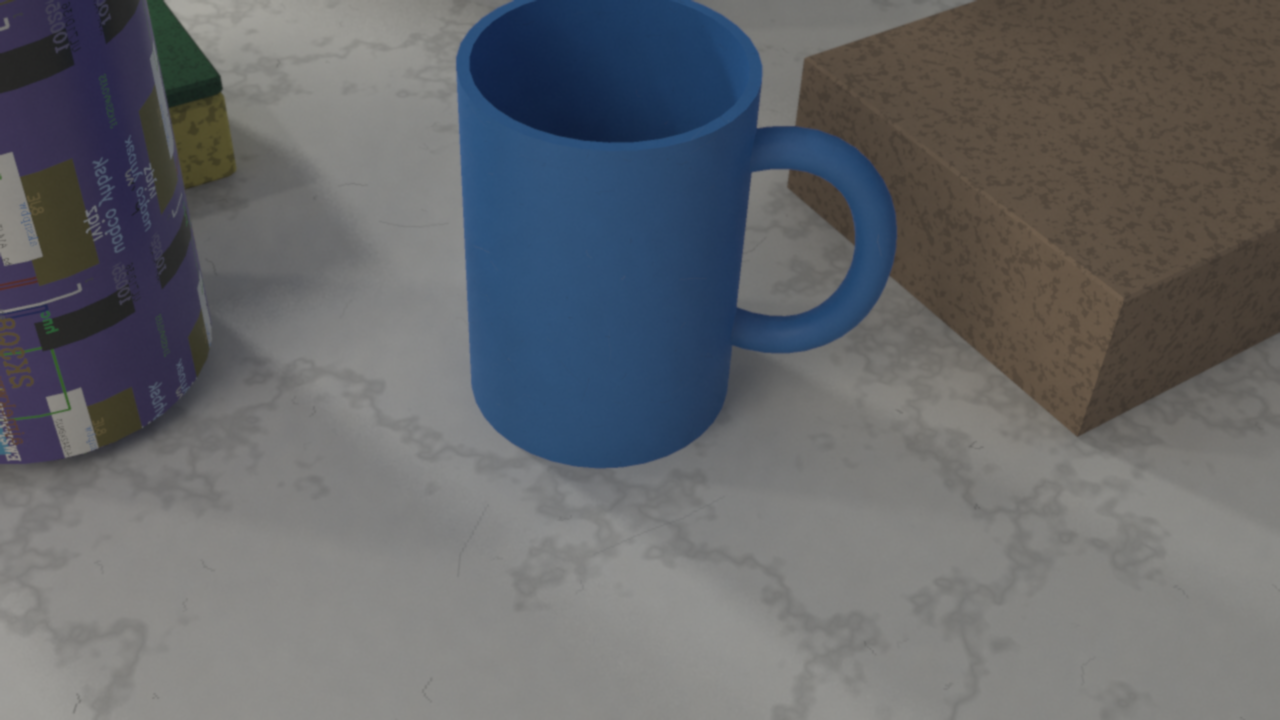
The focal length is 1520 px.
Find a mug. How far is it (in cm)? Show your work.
Location: (628, 224)
Opposite edges: (464, 238), (895, 218)
Span in pixels = sqrt((895 - 464)^2 + (238 - 218)^2) = 431 px
Actual span ≈ 10.2 cm
Distance = focal length * actual span / span in pixels = 1520 * 10.2 / 431 = 36.0 cm
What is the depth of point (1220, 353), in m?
0.419
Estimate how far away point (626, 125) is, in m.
0.394
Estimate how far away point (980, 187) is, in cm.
39.9
